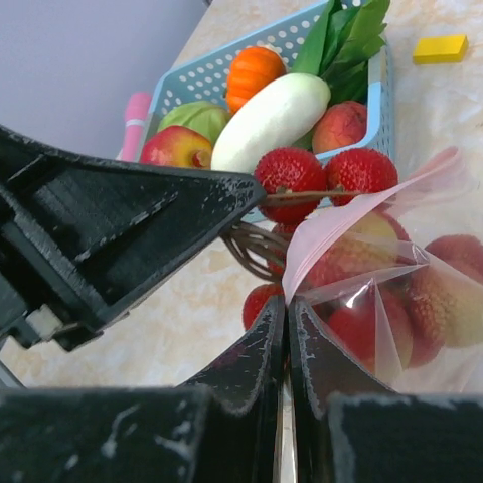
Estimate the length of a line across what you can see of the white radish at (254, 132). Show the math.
Real span ≈ 12.4 cm
Edge pixels: (211, 164), (324, 81)
Span in pixels = √((324 − 211)² + (164 − 81)²) = 140 px
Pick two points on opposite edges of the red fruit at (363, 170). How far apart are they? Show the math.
Real span ≈ 3.2 cm
Edge pixels: (326, 170), (395, 170)
Span in pixels = 395 − 326 = 69 px
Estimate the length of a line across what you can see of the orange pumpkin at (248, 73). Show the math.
Real span ≈ 6.6 cm
Edge pixels: (226, 91), (275, 53)
Span in pixels = √((275 − 226)² + (91 − 53)²) = 62 px
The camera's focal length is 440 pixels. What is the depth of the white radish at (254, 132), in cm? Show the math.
Distance from the camera = focal length × real span / span in pixels = 440 × 12.4 / 140 = 39.0 cm
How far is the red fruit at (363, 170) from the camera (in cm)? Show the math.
Distance from the camera = focal length × real span / span in pixels = 440 × 3.2 / 69 = 20.4 cm
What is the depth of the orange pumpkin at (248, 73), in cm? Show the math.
Distance from the camera = focal length × real span / span in pixels = 440 × 6.6 / 62 = 46.8 cm
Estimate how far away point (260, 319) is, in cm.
11.8
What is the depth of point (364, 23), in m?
0.35
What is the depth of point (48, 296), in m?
0.15
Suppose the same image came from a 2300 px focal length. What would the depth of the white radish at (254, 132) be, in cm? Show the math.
Distance from the camera = focal length × real span / span in pixels = 2300 × 12.4 / 140 = 203.7 cm
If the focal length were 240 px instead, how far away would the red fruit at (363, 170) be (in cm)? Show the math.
Distance from the camera = focal length × real span / span in pixels = 240 × 3.2 / 69 = 11.1 cm
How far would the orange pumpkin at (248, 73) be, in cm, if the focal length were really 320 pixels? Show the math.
Distance from the camera = focal length × real span / span in pixels = 320 × 6.6 / 62 = 34.1 cm
